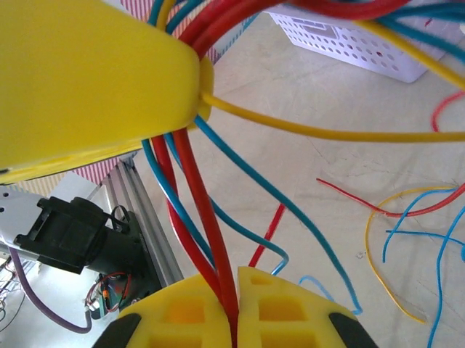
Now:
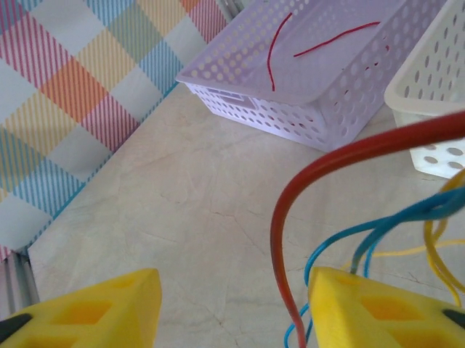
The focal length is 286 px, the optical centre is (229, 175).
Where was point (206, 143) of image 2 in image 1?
[285, 73]
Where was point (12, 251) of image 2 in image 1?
[120, 160]
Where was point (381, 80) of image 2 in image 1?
out of view
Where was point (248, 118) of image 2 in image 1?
[327, 48]
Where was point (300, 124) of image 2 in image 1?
[377, 52]
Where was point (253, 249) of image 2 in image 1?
[320, 160]
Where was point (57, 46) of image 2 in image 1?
out of view
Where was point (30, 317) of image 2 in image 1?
on the gripper
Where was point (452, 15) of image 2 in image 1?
out of view
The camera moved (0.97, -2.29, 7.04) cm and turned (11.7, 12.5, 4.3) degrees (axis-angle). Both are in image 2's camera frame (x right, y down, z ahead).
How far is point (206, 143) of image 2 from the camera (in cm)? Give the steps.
In image 1: (285, 73)
Lens distortion: small
With the camera's turn undone = (285, 73) rotated by (-11.7, -12.5, -4.3) degrees = (215, 135)
Parallax in x = 215 - 206 = 9 px, too small to triangulate
Depth by eye ≈ 41.0 cm
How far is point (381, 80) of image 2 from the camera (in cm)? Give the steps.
In image 1: out of view, so can't triangulate
Depth by eye ≈ 25.9 cm
